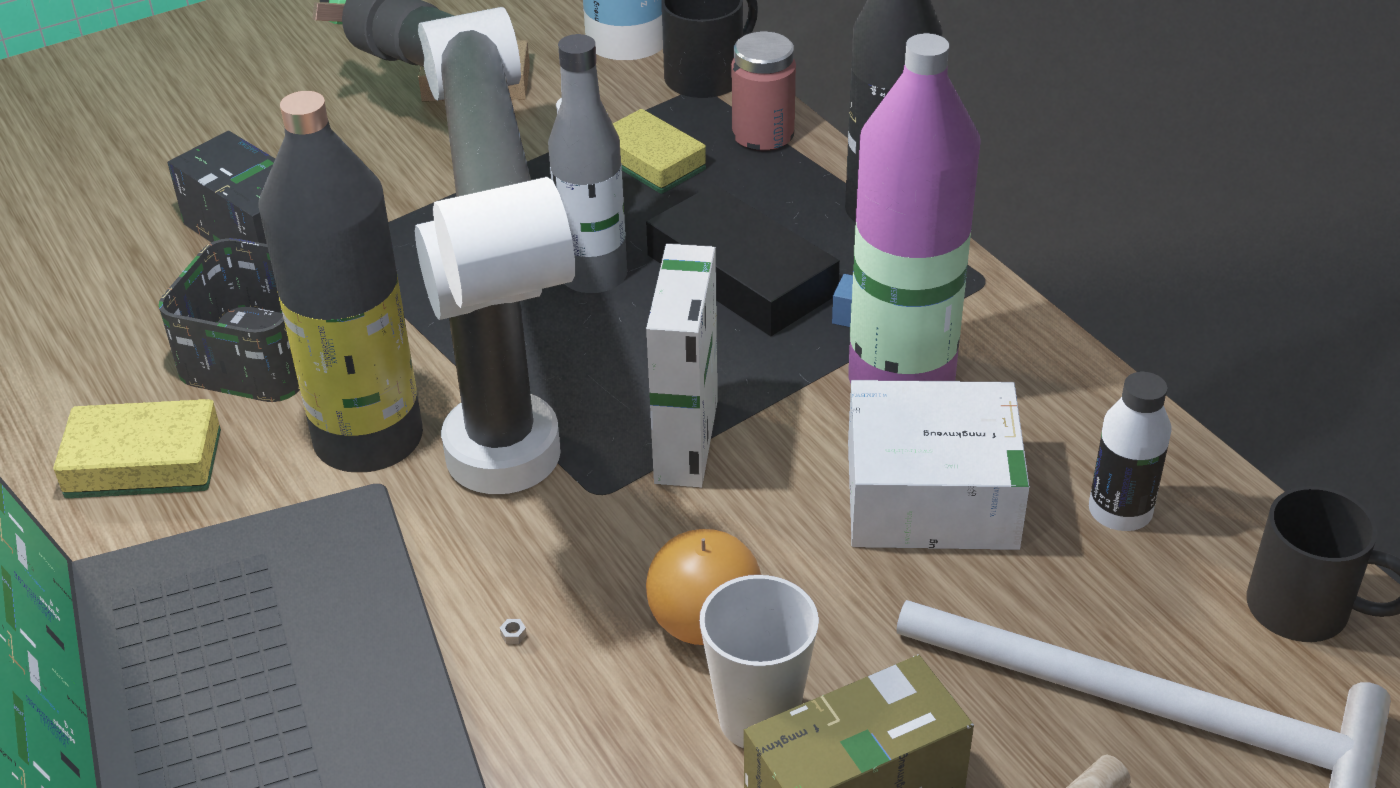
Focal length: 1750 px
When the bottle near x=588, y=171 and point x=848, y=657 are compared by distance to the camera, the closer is point x=848, y=657.
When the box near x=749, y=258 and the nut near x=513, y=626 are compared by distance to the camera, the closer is the nut.
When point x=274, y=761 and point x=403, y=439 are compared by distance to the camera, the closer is point x=274, y=761.
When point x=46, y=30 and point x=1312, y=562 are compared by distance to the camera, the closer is point x=1312, y=562.
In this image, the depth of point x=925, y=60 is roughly 1.2 m.
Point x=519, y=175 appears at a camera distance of 1.2 m.
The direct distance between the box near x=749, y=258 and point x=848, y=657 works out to 0.4 m.
